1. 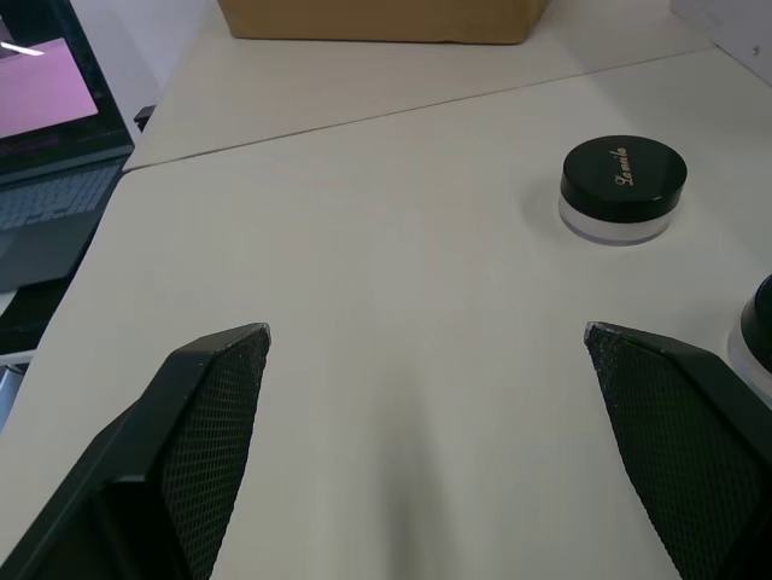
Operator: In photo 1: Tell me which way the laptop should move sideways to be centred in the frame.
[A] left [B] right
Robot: [B]
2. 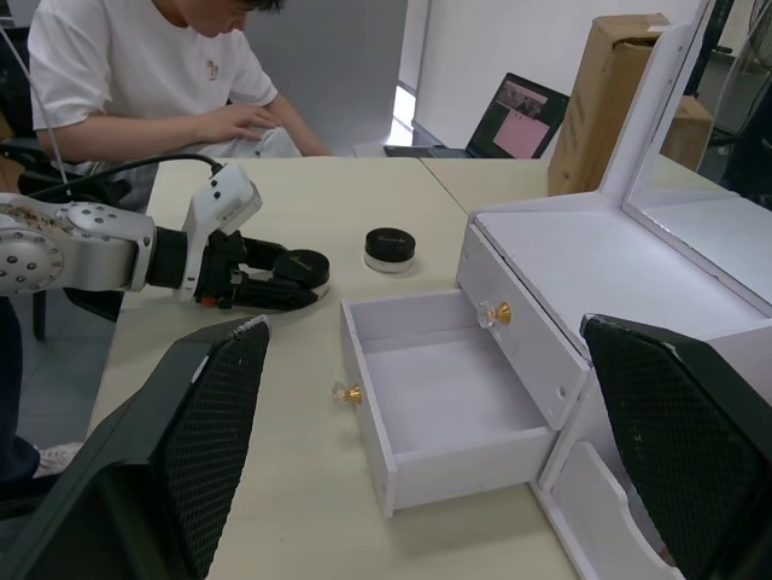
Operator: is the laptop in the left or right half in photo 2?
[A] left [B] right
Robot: [B]
